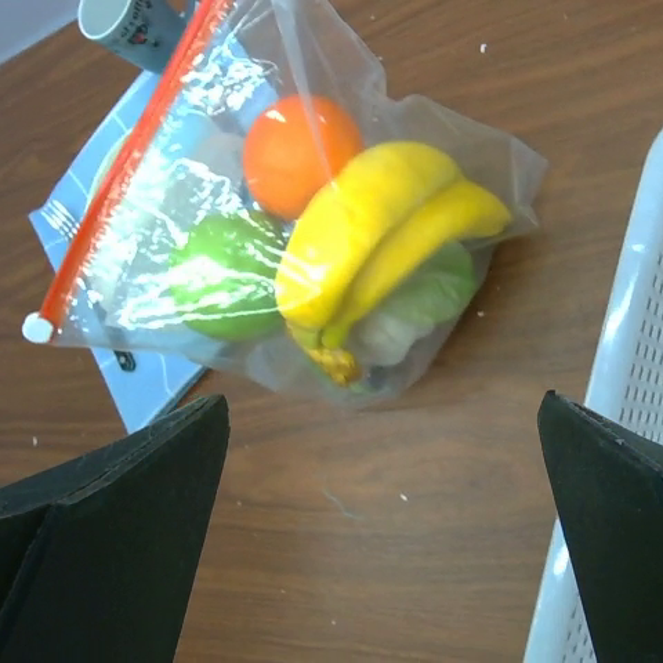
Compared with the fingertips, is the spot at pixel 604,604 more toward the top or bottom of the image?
The spot at pixel 604,604 is nearer the bottom of the image than the fingertips.
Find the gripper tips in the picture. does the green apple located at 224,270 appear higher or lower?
In the picture, the green apple located at 224,270 appears higher than the gripper tips.
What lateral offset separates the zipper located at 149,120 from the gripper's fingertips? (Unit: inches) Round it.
5 in to the left.
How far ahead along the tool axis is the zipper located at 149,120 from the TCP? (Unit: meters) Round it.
Close to 0.18 m.
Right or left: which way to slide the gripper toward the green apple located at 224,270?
I'd say left.
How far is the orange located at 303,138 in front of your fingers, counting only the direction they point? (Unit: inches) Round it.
Around 7 in to go.
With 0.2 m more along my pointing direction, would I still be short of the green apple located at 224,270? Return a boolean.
False
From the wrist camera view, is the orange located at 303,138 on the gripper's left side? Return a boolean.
True
